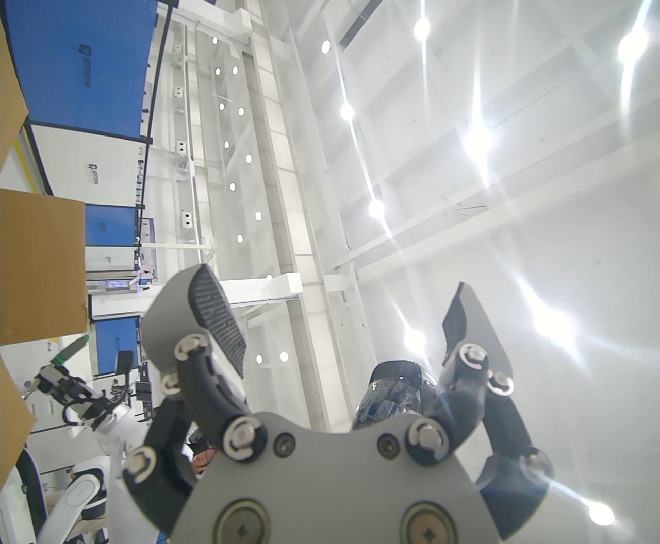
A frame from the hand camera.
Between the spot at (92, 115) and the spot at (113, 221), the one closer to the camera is the spot at (92, 115).
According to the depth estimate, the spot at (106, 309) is 5.16 metres from the camera.
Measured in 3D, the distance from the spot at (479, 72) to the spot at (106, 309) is 8.36 metres.
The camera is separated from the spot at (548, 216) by 3.28 metres.
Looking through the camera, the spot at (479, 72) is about 3.53 metres away.
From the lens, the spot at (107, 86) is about 1.90 metres away.
